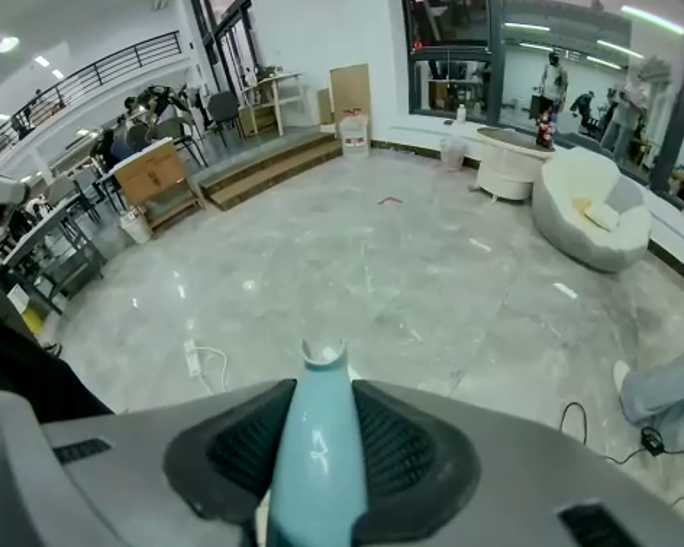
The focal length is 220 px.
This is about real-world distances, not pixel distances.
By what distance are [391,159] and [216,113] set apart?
243.8 centimetres

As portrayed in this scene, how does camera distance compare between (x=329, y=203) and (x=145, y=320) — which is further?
(x=329, y=203)

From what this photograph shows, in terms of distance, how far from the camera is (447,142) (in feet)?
5.530

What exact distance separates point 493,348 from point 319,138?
2718 millimetres

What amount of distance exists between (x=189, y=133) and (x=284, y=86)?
142.2 centimetres

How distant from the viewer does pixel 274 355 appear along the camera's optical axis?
2.716 ft

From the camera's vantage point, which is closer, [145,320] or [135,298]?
[145,320]

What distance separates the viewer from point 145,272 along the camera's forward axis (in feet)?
4.344

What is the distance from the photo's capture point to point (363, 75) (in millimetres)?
1926

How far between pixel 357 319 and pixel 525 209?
1.487 meters

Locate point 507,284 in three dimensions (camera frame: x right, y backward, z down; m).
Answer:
(0.796, -0.927, 0.052)

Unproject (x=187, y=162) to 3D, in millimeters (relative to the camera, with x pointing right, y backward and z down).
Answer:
(-1908, -2202, -1398)

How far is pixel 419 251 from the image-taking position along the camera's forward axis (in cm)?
114.5

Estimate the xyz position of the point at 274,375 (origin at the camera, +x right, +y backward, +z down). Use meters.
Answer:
(-0.253, -0.770, 0.391)

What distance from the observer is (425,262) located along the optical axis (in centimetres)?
108.4

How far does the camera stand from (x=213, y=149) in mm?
2733

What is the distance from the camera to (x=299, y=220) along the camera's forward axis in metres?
1.489

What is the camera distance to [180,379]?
29.95 inches

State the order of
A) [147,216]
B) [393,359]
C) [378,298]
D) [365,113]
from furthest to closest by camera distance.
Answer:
[365,113], [147,216], [378,298], [393,359]

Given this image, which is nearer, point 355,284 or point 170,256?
point 355,284

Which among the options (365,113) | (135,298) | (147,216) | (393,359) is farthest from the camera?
(365,113)

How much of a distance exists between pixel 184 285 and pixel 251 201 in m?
0.984

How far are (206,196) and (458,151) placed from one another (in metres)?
2.444
